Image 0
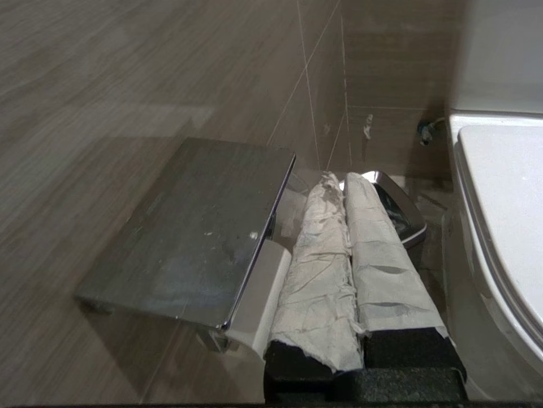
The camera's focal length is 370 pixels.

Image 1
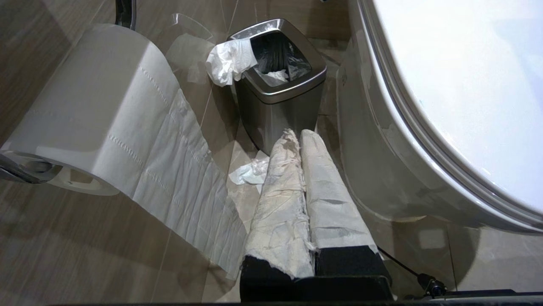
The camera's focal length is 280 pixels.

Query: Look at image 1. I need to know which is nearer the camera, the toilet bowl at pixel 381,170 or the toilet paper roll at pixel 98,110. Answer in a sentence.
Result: It looks like the toilet paper roll is nearer.
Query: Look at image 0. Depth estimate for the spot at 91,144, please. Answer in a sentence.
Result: The depth is 24.1 centimetres.
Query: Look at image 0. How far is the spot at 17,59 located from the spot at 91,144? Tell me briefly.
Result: Somewhere around 6.0 centimetres.
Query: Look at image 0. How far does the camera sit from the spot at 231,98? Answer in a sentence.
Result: I'd estimate 39.8 centimetres.
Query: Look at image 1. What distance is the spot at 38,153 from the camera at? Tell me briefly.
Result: Roughly 13.4 centimetres.
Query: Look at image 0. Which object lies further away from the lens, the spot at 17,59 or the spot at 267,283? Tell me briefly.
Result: The spot at 267,283, by depth.
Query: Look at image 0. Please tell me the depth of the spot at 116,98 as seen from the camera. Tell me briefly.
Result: About 25.1 centimetres from the camera.
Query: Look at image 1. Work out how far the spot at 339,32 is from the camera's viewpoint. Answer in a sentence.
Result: The depth is 103.6 centimetres.
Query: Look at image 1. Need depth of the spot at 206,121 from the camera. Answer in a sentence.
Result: It's 58.5 centimetres away.
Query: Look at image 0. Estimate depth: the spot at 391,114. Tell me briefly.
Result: About 110.0 centimetres.
